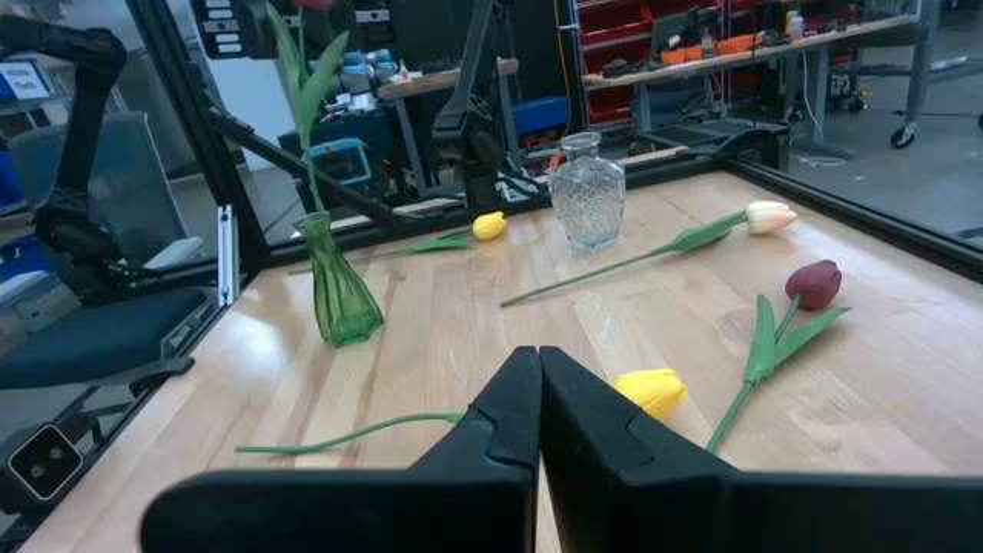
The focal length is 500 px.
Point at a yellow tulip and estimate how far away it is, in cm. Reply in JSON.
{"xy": [653, 389], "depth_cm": 30.3}
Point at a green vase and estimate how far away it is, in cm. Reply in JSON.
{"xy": [346, 307], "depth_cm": 49.5}
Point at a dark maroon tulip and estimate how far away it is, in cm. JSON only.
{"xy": [814, 281], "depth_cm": 38.6}
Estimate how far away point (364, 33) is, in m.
0.487
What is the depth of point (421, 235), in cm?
76.0
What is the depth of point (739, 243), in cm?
52.5
